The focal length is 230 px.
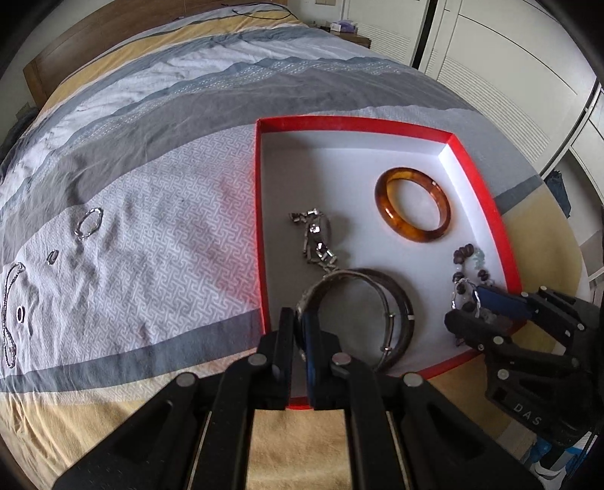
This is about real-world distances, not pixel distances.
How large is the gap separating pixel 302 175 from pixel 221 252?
0.305 ft

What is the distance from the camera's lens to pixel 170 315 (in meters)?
0.138

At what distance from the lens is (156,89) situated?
30.3 cm

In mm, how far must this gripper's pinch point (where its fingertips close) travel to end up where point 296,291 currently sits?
22

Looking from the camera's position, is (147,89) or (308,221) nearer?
(308,221)

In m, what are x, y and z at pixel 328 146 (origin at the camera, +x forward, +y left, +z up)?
(0.201, -0.028, 0.101)

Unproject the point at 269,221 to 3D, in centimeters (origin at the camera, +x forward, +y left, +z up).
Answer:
(16.9, 2.2, 2.4)

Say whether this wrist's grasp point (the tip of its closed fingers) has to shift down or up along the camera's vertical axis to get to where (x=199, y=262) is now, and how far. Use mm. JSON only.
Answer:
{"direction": "up", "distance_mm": 29}

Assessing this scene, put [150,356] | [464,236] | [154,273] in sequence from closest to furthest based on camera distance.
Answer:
[150,356]
[154,273]
[464,236]

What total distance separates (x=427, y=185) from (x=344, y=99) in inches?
6.58

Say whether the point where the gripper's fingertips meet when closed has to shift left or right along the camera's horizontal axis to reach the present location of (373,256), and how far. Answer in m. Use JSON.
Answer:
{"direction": "right", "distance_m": 0.055}

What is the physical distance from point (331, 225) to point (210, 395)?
14.1 centimetres

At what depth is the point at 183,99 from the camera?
0.865 feet

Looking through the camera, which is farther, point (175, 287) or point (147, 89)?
point (147, 89)

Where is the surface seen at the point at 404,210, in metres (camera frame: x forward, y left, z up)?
(0.183, -0.091, 0.037)

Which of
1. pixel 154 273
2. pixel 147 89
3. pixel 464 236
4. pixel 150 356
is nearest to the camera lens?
pixel 150 356

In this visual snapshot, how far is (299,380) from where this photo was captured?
0.127 metres

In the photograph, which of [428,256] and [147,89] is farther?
[147,89]

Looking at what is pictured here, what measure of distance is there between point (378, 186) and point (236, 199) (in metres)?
0.117

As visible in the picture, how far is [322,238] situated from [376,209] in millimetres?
59

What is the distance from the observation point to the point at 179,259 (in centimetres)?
15.5

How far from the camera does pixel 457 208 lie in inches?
7.46

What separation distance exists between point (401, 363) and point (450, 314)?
0.161ft

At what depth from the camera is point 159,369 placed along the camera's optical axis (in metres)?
0.121

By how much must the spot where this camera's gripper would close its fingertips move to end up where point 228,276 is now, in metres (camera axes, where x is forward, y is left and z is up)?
(0.021, 0.047, 0.019)

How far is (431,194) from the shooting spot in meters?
0.192

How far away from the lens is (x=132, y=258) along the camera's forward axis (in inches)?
6.06
